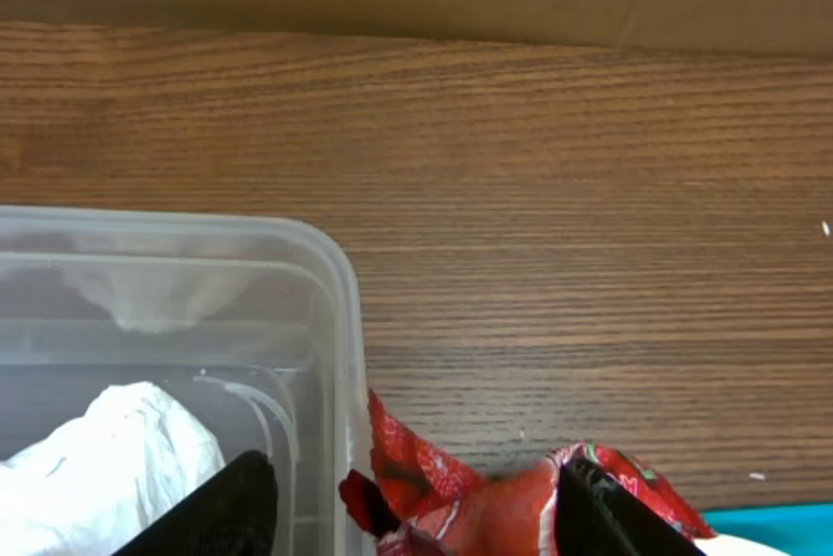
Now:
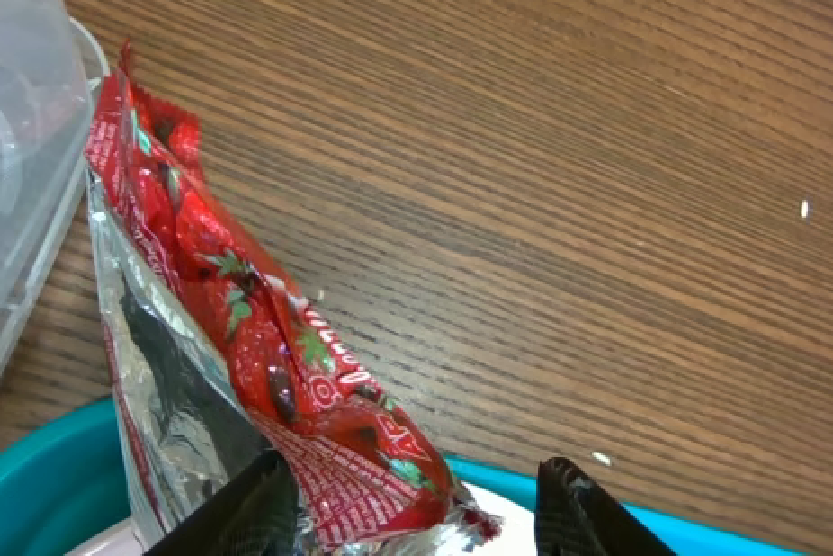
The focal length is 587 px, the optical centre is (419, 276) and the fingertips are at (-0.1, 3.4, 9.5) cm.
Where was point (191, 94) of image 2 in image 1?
[386, 332]
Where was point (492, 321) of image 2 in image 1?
[638, 406]
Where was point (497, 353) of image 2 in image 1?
[651, 428]
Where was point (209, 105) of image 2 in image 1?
[400, 335]
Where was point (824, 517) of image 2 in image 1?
out of view
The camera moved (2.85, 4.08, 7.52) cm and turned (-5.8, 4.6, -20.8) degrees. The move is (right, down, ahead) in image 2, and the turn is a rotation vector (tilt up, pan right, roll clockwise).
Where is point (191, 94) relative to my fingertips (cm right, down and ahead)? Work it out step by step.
Match in image 1: (386, 332)
Lens distortion: small
Corrected for the turn = (386, 332) rotated by (5.8, -4.6, 20.8) degrees = (332, 250)
Parallax in y = 250 − 94 = 156 px
Pixels from centre = 250 − 276 = -26 px
Depth = (focal length × move down − pixels from centre × move ahead) ÷ parallax = (587 × 4.08 − (-26) × 7.52) ÷ 156 = (2394.96 − (-195.52)) ÷ 156 = 2590.48 ÷ 156 = 16.6 cm
Right of the camera = (x − centre x) × depth ÷ focal length = (191 − 419) × 16.6 ÷ 587 = -6.4 cm
Down from the camera = (y − centre y) × depth ÷ focal length = (94 − 276) × 16.6 ÷ 587 = -5.1 cm
Offset = (right, down, depth) − fingertips = (-6.4, -5.1, 16.6) − (-0.1, 3.4, 9.5) = (-6.3, -8.5, 7.1) cm
Between the fingers? no
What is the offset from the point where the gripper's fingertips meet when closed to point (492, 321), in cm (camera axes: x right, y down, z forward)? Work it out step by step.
Match in image 1: (638, 406)
Lens distortion: small
Corrected for the turn = (638, 406) rotated by (5.8, -4.6, 20.8) degrees = (536, 401)
Parallax in y = 401 − 321 = 80 px
Pixels from centre = 401 − 276 = 125 px
Depth = (focal length × move down − pixels from centre × move ahead) ÷ parallax = (587 × 4.08 − 125 × 7.52) ÷ 80 = (2394.96 − 940) ÷ 80 = 1454.96 ÷ 80 = 18.2 cm
Right of the camera = (x − centre x) × depth ÷ focal length = (492 − 419) × 18.2 ÷ 587 = 2.3 cm
Down from the camera = (y − centre y) × depth ÷ focal length = (321 − 276) × 18.2 ÷ 587 = 1.4 cm
Offset = (right, down, depth) − fingertips = (2.3, 1.4, 18.2) − (-0.1, 3.4, 9.5) = (2.4, -2.0, 8.7) cm
Between the fingers? no
